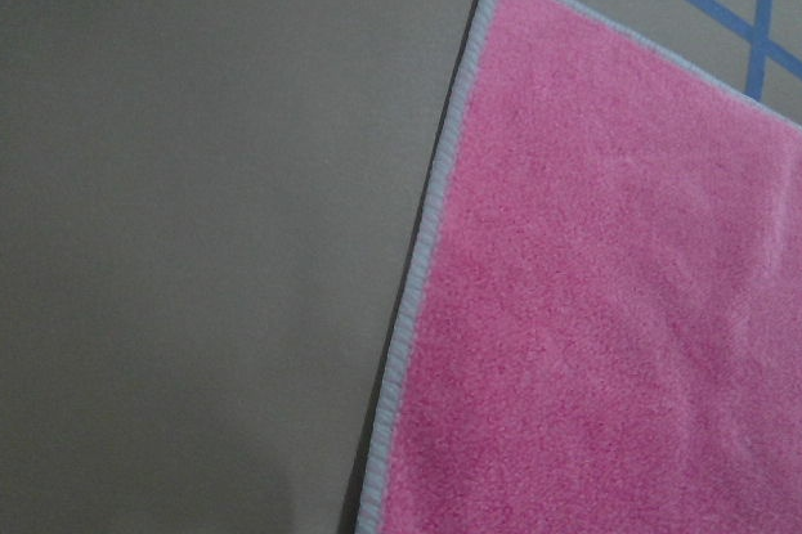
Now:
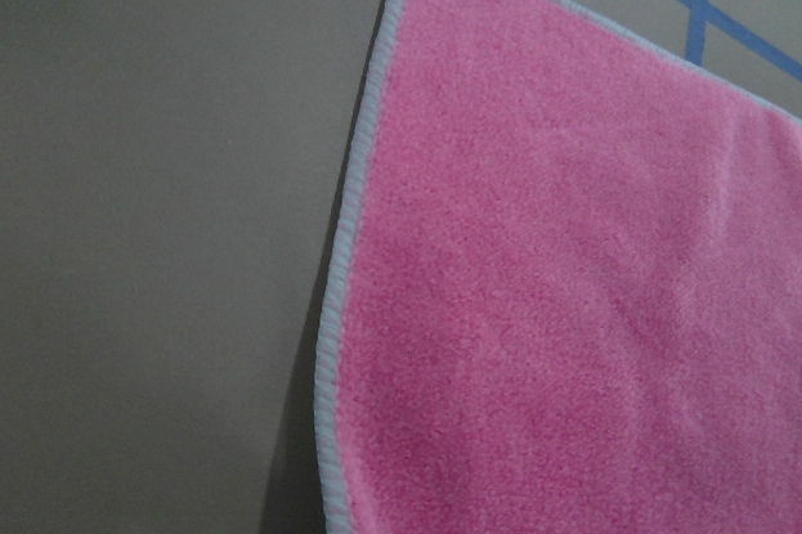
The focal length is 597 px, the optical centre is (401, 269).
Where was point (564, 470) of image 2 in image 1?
[617, 483]
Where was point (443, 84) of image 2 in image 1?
[519, 109]
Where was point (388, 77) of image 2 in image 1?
[469, 102]
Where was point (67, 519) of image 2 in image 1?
[168, 493]
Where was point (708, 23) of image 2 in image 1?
[768, 59]
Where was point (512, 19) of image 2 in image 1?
[586, 51]
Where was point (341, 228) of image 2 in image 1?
[420, 241]
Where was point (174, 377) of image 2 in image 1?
[267, 369]
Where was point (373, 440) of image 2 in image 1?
[442, 440]
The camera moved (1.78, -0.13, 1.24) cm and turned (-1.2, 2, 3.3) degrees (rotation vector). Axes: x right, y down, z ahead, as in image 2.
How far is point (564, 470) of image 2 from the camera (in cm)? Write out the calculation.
Match in image 1: (617, 483)
Lens distortion: small
Corrected for the turn = (617, 483) rotated by (1.2, -2, -3.3) degrees = (604, 455)
Parallax in x = 604 - 564 = 40 px
Pixels from centre = 604 - 401 = 203 px
Depth = (focal length * move right - pixels from centre * move ahead) / parallax = (597 * 1.78 - 203 * 1.24) / 40 = (1062.66 - 251.72) / 40 = 810.94 / 40 = 20.3 cm
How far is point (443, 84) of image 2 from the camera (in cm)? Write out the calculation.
Match in image 1: (519, 109)
Lens distortion: small
Corrected for the turn = (519, 109) rotated by (1.2, -2, -3.3) degrees = (488, 91)
Parallax in x = 488 - 443 = 45 px
Pixels from centre = 488 - 401 = 87 px
Depth = (focal length * move right - pixels from centre * move ahead) / parallax = (597 * 1.78 - 87 * 1.24) / 45 = (1062.66 - 107.88) / 45 = 954.78 / 45 = 21.2 cm
